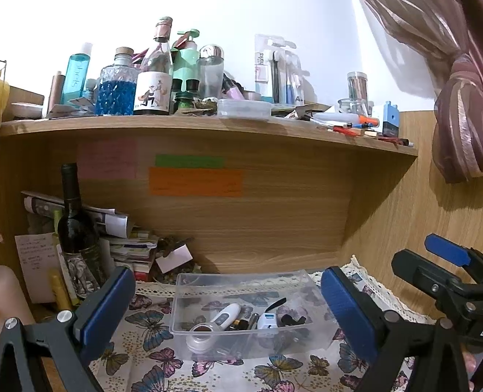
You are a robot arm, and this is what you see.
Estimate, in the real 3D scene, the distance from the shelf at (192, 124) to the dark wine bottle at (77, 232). ~9.2 inches
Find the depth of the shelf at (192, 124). ~10.0 inches
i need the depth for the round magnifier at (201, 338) ~10.1 inches
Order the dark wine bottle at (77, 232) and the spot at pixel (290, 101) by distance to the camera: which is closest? The dark wine bottle at (77, 232)
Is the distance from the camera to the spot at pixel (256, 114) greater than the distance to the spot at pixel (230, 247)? Nope
